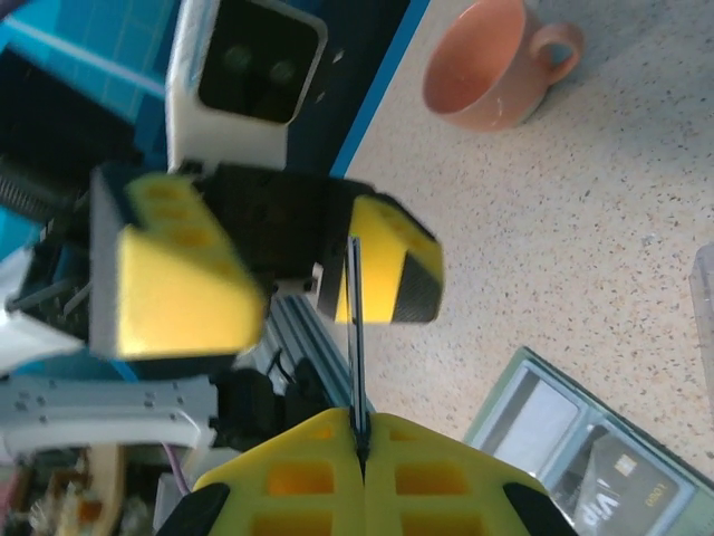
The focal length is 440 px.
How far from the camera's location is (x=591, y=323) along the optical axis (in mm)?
319

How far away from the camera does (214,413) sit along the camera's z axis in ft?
1.490

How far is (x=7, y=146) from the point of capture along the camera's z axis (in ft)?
0.594

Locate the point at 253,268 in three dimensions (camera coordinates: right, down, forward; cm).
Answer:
(-4.6, -0.2, 19.3)

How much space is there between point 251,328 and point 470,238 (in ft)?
1.191

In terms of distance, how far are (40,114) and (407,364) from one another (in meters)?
0.375

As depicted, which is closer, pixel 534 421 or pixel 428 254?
pixel 428 254

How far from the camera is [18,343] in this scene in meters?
0.272

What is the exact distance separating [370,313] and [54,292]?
18.9cm

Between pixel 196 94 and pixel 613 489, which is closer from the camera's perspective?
pixel 196 94

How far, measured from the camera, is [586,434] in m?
0.294

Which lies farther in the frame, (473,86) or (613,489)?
(473,86)

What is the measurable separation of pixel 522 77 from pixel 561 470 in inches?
12.02

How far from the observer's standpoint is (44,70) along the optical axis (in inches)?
7.54

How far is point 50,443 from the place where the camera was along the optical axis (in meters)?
0.397

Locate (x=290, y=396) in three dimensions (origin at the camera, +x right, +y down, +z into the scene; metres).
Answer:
(-0.084, 0.154, 0.541)

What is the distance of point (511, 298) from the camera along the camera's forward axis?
0.381 meters
